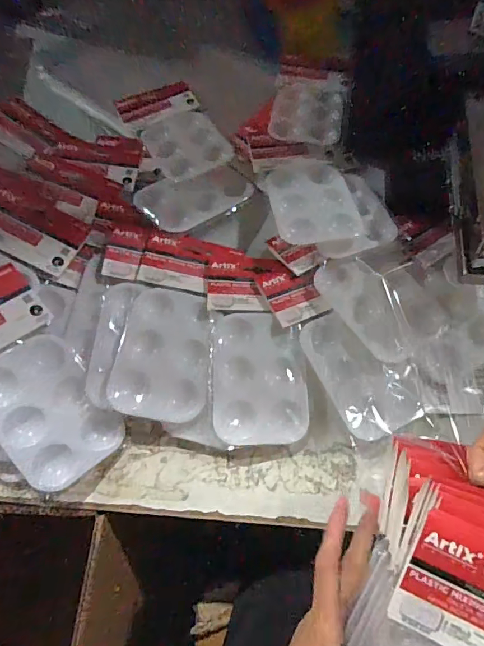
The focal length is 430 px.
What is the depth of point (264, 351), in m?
0.401
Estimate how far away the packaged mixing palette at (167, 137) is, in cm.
53.6
